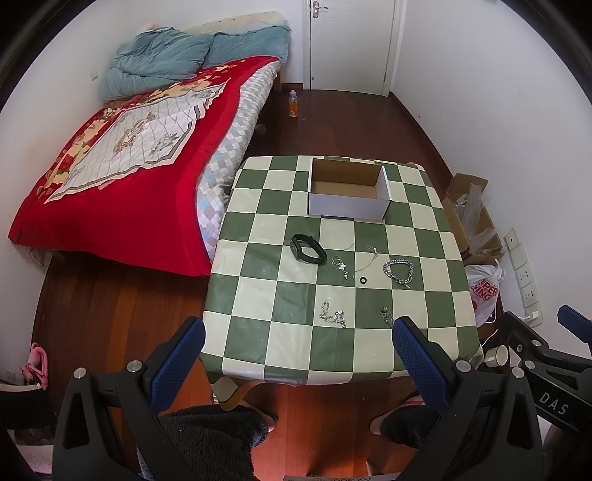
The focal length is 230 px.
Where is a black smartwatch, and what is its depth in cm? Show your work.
Position in the image: (299, 239)
Edge pixels: (289, 244), (326, 254)
Apparent span = sqrt((326 - 289)^2 + (254 - 244)^2) = 38 px
Real span ≈ 7.4 cm
Depth = focal length * real span / apparent span = 230 * 7.4 / 38 = 44.8 cm
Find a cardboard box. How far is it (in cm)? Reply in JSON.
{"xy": [342, 189], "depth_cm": 55.0}
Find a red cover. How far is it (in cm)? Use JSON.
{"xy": [138, 219], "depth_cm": 52.6}
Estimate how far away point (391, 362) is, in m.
0.344
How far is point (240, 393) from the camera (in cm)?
41.9
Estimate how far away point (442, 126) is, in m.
1.158
